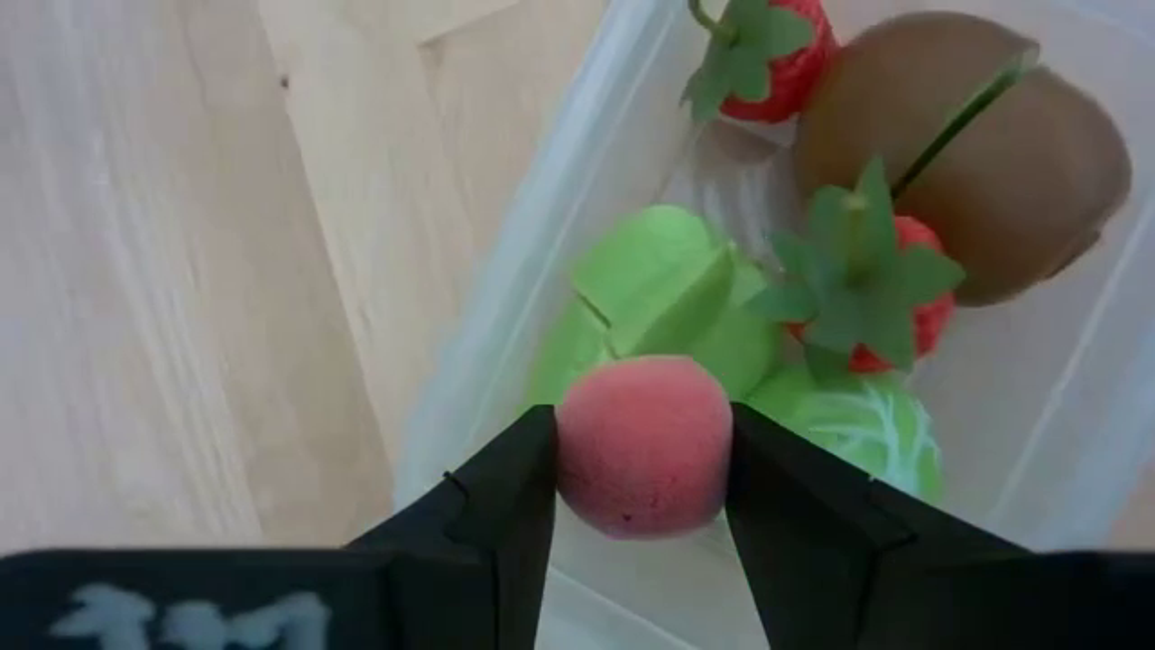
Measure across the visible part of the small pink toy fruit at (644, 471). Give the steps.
True span ≈ 2.9 cm
Edges: (644, 358), (644, 537)
Span in the image = 537 - 358 = 179 px
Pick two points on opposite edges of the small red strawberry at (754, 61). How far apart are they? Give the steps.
True span ≈ 2.9 cm
Edges: (702, 61), (827, 61)
Span in the image = 827 - 702 = 125 px
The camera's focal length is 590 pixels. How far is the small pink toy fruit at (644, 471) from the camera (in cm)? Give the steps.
Distance from the camera = focal length × true span / span in the image = 590 × 2.9 / 179 = 9.6 cm
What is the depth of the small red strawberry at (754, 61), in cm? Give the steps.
Distance from the camera = focal length × true span / span in the image = 590 × 2.9 / 125 = 13.7 cm
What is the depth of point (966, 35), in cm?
11.7
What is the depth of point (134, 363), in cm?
19.0
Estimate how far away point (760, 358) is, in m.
0.12
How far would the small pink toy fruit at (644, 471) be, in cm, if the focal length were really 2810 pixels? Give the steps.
Distance from the camera = focal length × true span / span in the image = 2810 × 2.9 / 179 = 45.5 cm
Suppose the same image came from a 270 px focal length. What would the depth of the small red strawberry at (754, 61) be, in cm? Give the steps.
Distance from the camera = focal length × true span / span in the image = 270 × 2.9 / 125 = 6.3 cm
